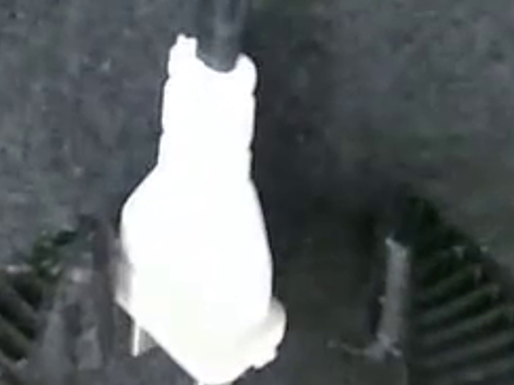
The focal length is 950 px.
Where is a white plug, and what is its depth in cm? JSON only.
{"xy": [196, 270], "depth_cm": 11.4}
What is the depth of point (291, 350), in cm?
13.2
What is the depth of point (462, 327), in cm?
10.2
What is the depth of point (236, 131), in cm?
10.7
